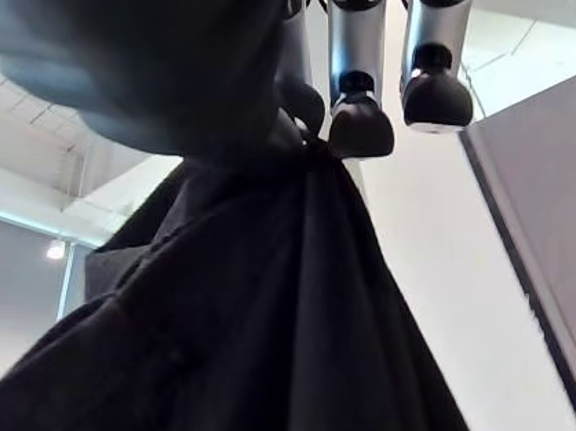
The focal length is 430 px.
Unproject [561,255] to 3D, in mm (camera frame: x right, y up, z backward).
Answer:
(622, -91, -946)

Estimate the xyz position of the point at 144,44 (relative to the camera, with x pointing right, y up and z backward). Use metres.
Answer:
(-0.019, 0.023, -0.061)

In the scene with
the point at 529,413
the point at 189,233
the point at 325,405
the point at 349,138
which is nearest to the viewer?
the point at 325,405

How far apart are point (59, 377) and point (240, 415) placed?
0.085ft

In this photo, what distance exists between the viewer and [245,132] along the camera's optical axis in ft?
0.26

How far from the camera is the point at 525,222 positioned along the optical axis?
1018mm

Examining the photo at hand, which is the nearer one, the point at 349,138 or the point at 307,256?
the point at 307,256

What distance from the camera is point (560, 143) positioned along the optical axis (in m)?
1.02

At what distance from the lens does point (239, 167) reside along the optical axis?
87 millimetres

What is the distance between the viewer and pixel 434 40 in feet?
0.41

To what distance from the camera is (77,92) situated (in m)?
0.07

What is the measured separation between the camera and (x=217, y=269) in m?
0.08

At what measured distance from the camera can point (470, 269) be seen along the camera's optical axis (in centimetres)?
107.7

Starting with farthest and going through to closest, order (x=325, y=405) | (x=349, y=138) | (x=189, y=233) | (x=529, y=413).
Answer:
1. (x=529, y=413)
2. (x=349, y=138)
3. (x=189, y=233)
4. (x=325, y=405)

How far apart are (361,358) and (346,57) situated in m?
0.10

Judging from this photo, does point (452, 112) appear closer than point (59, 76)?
No

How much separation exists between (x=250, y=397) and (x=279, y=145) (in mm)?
48

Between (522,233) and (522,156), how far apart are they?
0.21m

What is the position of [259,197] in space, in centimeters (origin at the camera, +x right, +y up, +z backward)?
(-0.5, 0.4, -8.7)

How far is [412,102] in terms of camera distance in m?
0.13

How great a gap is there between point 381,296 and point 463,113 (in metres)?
0.08

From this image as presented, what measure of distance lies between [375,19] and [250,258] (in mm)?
92

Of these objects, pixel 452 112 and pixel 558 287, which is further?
pixel 558 287
